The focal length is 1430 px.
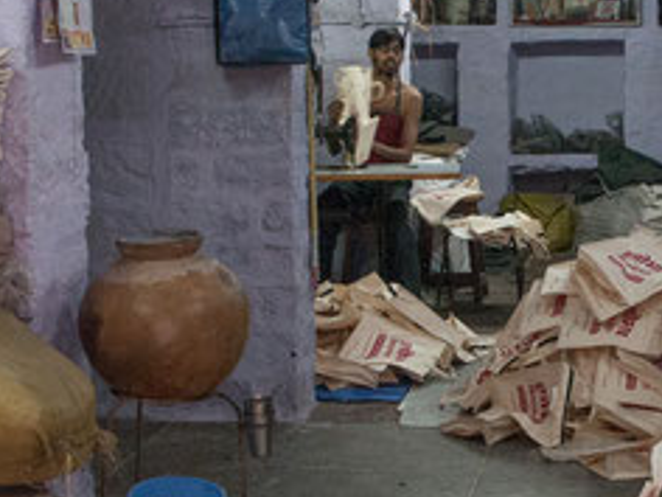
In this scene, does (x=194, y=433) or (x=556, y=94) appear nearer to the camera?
(x=194, y=433)

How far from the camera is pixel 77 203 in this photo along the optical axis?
14.9ft

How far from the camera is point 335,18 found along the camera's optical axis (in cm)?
1095

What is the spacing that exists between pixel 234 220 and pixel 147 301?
9.69 ft

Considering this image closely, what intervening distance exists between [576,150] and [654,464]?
9.84 metres

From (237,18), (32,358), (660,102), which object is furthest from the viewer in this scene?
(660,102)

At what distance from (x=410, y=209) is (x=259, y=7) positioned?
368cm

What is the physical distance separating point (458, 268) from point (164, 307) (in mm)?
6438

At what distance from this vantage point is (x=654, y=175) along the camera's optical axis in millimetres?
10980

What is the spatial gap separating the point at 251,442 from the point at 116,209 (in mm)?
1444

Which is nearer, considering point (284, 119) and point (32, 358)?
point (32, 358)

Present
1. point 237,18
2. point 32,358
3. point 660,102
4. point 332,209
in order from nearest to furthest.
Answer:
point 32,358 < point 237,18 < point 332,209 < point 660,102

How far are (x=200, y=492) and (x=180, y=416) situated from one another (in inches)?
106

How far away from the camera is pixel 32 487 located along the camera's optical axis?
3.79 m

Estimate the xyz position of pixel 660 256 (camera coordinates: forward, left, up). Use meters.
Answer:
(6.51, -1.53, -0.04)

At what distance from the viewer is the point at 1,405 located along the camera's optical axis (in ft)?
10.9

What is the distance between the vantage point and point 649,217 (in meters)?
10.3

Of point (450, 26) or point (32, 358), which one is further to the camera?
point (450, 26)

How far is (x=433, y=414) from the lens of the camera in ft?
23.4

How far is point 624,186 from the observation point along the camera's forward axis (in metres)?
11.0

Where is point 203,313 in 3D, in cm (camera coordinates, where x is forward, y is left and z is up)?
(417, 36, -18)

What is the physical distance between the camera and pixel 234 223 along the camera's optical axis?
7069mm

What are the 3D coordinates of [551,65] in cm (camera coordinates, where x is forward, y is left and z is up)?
(1332, -207, 173)
